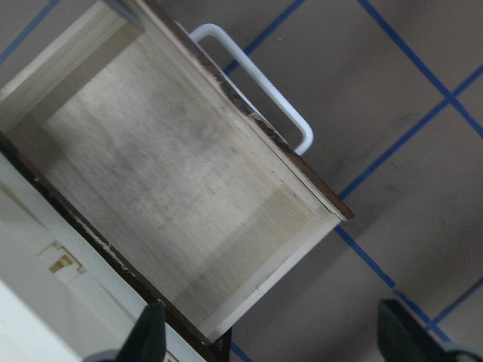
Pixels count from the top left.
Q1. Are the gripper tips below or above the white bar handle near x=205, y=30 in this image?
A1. below

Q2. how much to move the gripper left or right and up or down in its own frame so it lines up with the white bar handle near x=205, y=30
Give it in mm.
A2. left by 51 millimetres / up by 187 millimetres

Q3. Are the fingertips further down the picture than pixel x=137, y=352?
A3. no

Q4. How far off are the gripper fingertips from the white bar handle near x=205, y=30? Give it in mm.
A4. 283 millimetres

